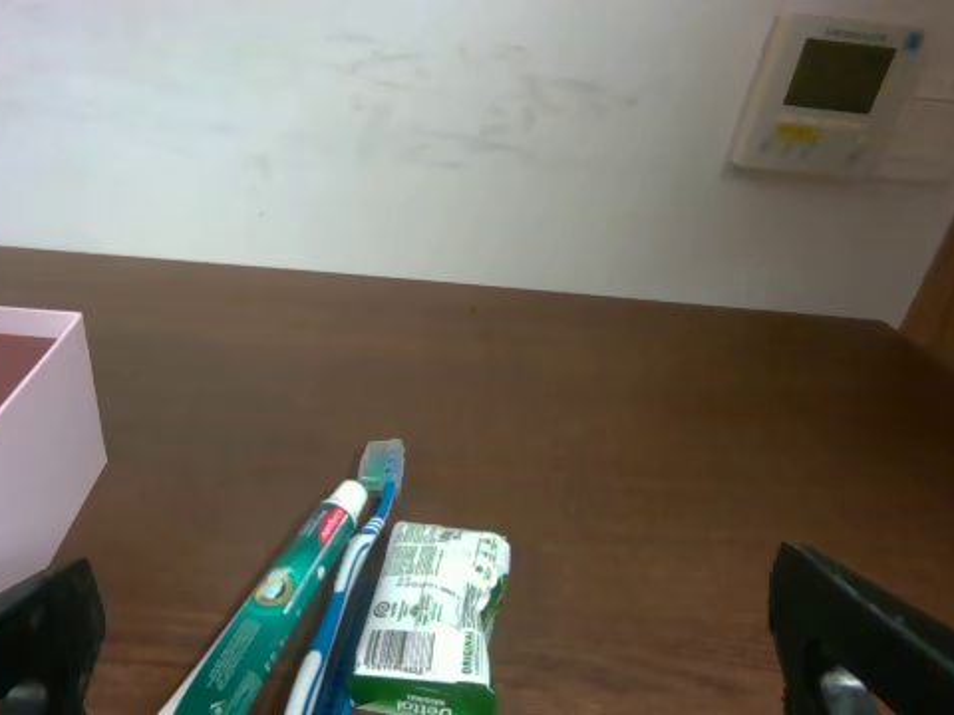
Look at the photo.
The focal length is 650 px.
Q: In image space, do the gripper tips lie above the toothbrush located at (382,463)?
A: no
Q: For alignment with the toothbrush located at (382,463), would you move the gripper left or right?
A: left
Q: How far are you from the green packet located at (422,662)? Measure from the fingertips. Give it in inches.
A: 6.3 inches
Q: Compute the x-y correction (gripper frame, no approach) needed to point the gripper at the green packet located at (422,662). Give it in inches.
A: 0.2 inches right; 5.1 inches down
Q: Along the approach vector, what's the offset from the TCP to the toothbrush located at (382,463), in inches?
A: 9.1 inches
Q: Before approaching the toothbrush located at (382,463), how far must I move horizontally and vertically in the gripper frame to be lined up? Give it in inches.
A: 0.7 inches left; 5.3 inches down
